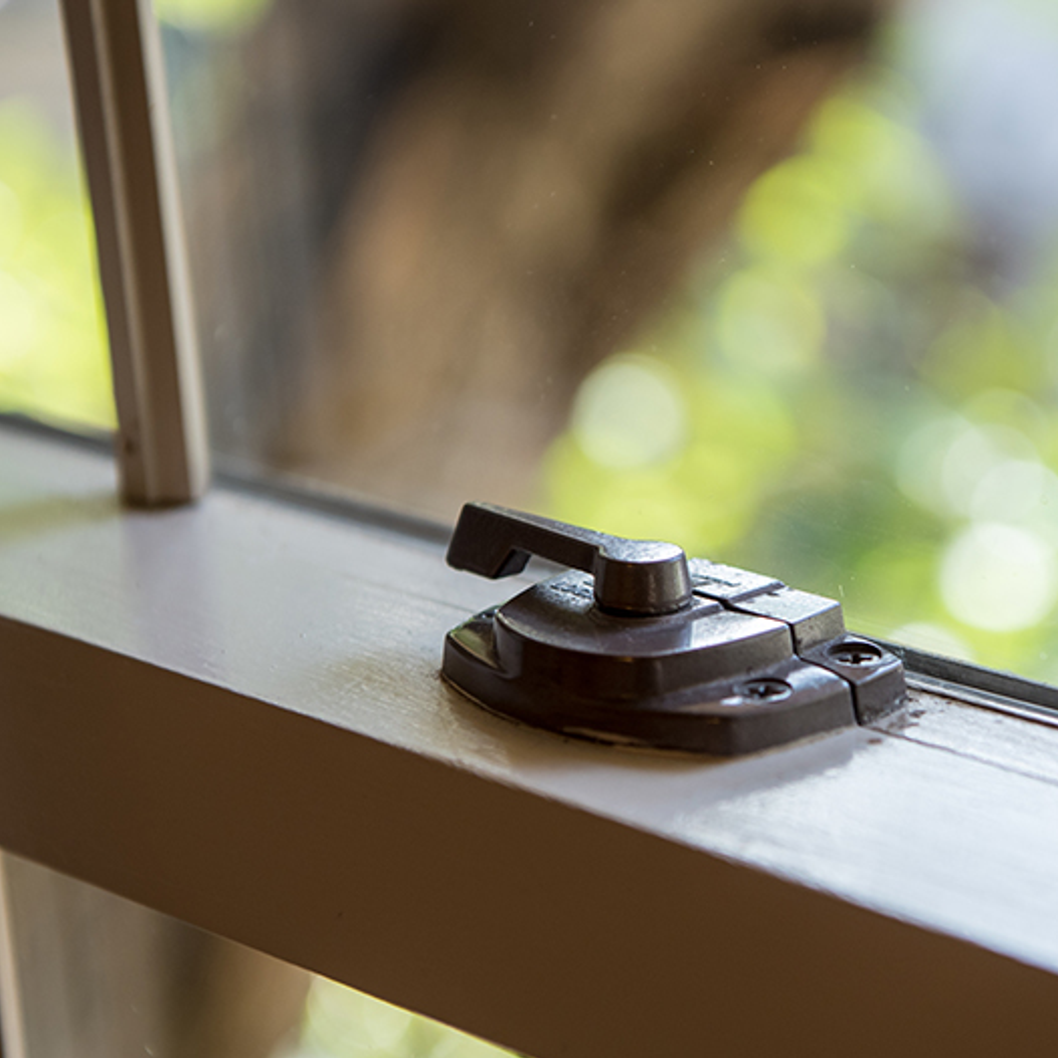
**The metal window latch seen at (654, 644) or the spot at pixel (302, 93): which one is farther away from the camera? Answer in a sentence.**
As for the metal window latch seen at (654, 644) and the spot at pixel (302, 93), the farther away is the spot at pixel (302, 93).

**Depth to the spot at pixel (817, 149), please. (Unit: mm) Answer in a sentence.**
The spot at pixel (817, 149) is at a depth of 349 mm.

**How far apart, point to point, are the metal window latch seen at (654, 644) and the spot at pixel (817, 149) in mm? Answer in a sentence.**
In the real scene, the metal window latch seen at (654, 644) and the spot at pixel (817, 149) are separated by 81 mm, point to point.

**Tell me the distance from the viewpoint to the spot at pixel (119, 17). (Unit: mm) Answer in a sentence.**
The scene depth at the spot at pixel (119, 17) is 373 mm.

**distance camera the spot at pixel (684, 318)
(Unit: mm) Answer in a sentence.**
The scene depth at the spot at pixel (684, 318) is 368 mm.

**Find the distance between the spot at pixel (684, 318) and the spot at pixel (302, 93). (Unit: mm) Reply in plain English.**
Straight-line distance, the spot at pixel (684, 318) to the spot at pixel (302, 93): 93 mm.

